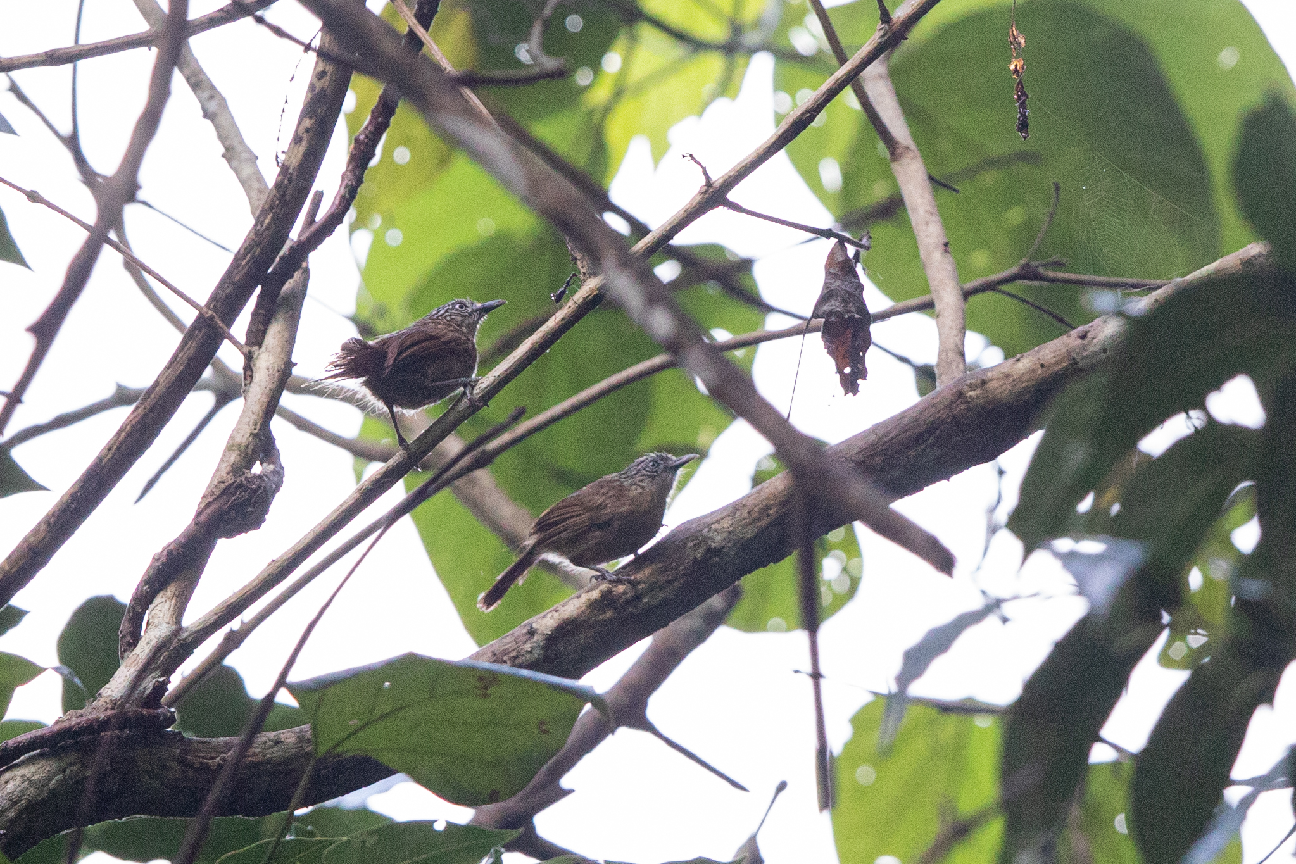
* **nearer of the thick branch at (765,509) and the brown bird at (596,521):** The thick branch
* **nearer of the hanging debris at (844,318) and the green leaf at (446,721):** The green leaf
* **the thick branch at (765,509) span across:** 3 cm
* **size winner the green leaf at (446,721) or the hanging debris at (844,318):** The green leaf
